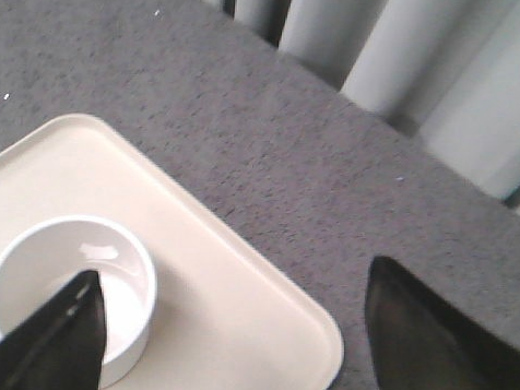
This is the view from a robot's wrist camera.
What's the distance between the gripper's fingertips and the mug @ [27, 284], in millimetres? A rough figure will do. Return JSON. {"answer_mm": 294}
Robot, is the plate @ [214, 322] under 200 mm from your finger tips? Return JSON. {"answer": false}
